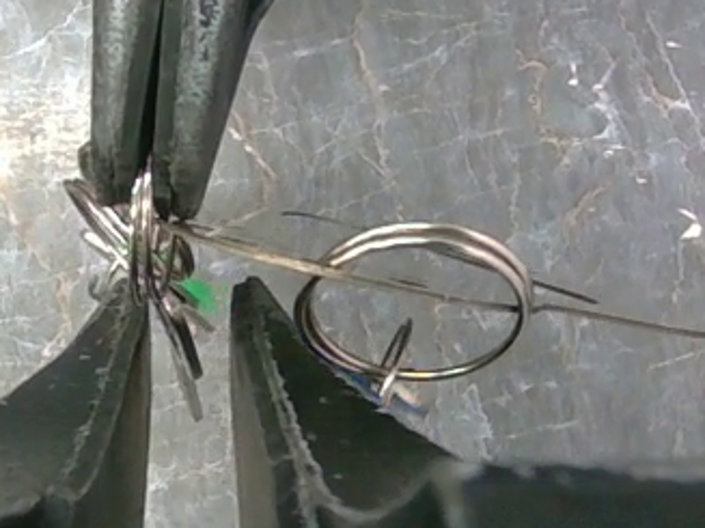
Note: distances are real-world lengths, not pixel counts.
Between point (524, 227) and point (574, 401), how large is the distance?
2.61 inches

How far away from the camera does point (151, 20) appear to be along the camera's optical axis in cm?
9.2

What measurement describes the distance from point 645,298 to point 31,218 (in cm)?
23.4

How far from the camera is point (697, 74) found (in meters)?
0.39

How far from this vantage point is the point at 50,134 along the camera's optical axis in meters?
0.35

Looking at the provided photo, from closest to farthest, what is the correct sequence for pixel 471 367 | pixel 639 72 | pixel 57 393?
pixel 57 393, pixel 471 367, pixel 639 72

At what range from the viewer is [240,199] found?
357 millimetres

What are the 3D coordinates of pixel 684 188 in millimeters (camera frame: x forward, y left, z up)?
(381, -125, 30)

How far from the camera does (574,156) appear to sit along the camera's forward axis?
1.236 ft

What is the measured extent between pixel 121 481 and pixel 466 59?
312mm

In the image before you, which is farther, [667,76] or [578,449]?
[667,76]

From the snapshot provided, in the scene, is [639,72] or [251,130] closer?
[251,130]

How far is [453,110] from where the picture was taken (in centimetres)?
37.3

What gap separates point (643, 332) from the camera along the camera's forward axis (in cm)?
37.1

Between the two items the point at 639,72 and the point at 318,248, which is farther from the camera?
the point at 639,72

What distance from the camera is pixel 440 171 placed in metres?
0.37

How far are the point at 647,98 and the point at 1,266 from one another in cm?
26.0

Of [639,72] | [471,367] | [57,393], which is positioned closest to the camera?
[57,393]

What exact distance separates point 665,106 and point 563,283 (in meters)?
0.08

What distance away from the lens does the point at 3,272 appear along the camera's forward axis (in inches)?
13.41

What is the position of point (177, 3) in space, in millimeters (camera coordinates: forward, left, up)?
(91, 18, 26)

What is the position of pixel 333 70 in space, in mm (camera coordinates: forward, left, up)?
(369, 9, 77)

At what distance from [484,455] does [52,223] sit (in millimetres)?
182
